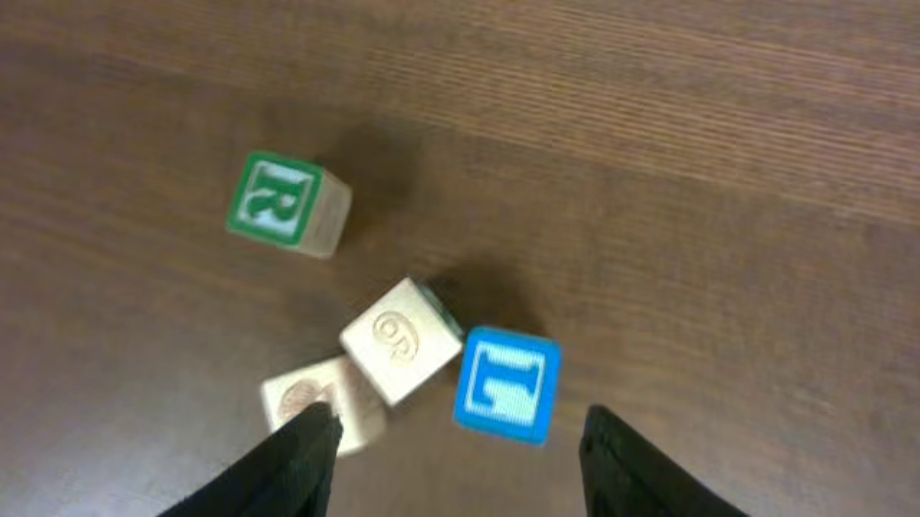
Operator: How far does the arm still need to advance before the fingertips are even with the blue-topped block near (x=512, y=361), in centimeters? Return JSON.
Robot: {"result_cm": 4.8}
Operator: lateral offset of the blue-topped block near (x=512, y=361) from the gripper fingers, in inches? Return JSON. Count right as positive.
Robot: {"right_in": 0.7}
